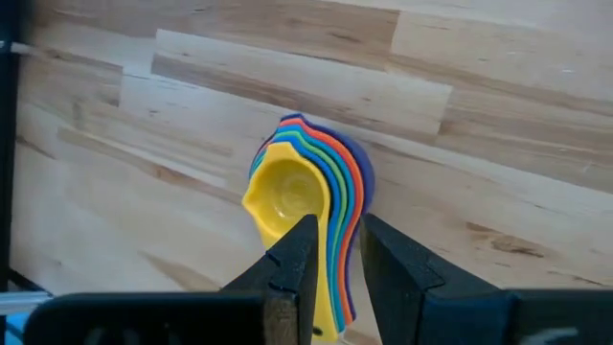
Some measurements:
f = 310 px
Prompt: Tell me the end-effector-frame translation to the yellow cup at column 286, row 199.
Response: 2.7 centimeters to the left, 3.1 centimeters down, 8.6 centimeters forward.

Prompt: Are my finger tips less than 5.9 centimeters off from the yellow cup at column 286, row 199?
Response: No.

